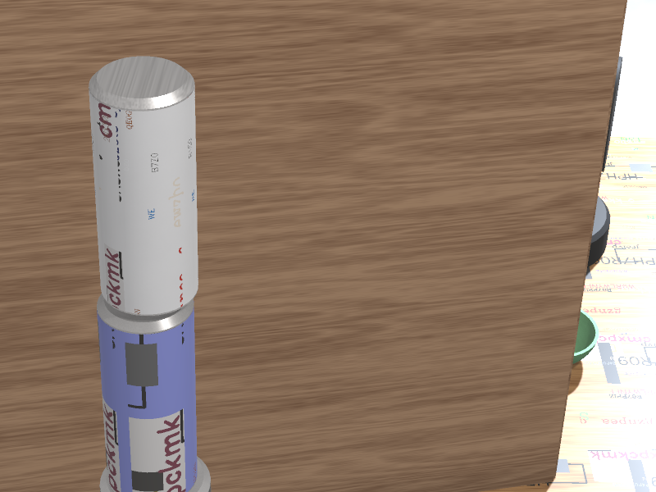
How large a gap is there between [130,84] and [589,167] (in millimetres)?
396

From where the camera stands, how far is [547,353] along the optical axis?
1157mm

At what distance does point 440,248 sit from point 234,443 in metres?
0.21

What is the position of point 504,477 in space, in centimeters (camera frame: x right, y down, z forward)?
(13.6, 17.9, 121.9)

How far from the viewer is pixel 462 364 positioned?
114.5cm

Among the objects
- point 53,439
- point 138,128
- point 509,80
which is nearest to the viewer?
point 138,128

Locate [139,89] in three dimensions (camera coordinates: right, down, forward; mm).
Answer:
(-93, -77, 783)

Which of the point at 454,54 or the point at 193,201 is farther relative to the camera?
the point at 454,54

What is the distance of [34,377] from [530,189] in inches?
14.12

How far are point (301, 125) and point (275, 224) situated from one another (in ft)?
0.25

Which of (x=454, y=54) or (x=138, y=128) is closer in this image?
(x=138, y=128)

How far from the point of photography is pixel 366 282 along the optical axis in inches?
42.67

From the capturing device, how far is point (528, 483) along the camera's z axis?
4.032ft

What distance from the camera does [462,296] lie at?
1.11m

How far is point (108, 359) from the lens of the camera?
2.845ft

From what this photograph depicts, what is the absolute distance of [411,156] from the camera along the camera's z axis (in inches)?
40.70

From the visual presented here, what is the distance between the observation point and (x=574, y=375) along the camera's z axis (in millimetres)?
1344
